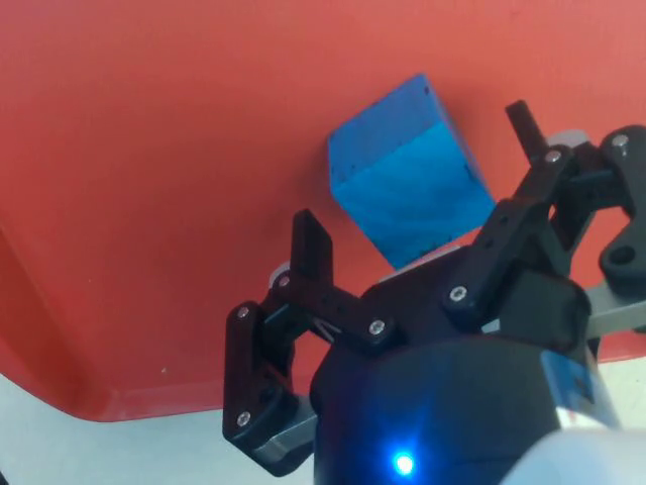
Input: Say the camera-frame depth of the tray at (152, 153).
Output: Approximately 27.4cm
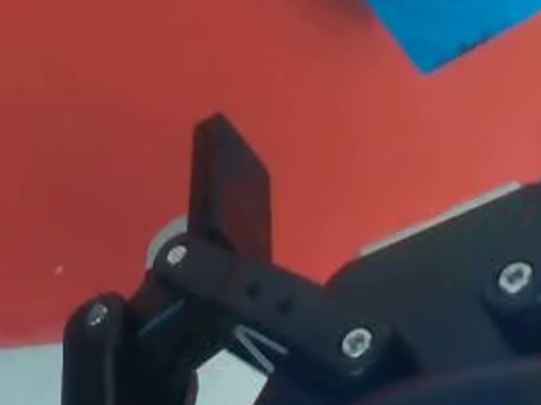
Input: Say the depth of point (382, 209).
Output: Approximately 41.6cm
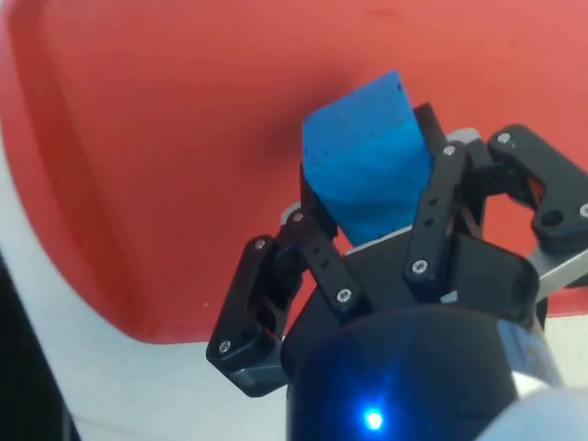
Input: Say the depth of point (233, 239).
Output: Approximately 37.1cm
